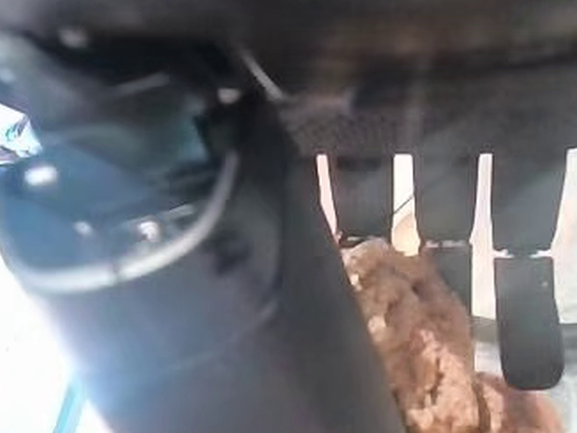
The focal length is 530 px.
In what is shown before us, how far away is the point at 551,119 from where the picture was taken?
6.2cm

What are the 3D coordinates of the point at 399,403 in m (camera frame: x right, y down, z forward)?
(0.020, 0.034, 0.091)

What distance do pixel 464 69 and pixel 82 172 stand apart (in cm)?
3.8

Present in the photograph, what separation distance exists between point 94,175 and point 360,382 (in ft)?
0.125

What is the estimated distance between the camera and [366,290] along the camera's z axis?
99 mm

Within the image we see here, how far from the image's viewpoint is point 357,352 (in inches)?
2.62

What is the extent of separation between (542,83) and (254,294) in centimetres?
3.7

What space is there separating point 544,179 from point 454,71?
0.063m

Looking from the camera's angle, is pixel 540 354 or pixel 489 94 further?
pixel 540 354

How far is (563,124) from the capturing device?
0.063 metres

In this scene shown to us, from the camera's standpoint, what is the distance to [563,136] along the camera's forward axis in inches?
2.61

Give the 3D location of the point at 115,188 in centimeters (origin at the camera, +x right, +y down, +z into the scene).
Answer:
(-1.5, -0.2, 5.3)

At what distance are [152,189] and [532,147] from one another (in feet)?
0.161

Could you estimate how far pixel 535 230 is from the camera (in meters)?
0.112

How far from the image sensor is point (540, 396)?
106mm

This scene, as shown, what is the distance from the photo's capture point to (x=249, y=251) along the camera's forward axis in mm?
52

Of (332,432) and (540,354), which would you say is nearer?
(332,432)

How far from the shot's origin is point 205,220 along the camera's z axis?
0.167 ft

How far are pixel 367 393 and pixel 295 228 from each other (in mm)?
27

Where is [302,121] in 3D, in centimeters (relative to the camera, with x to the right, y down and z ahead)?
(0.2, -1.1, 6.7)

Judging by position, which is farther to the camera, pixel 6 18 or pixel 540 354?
pixel 540 354
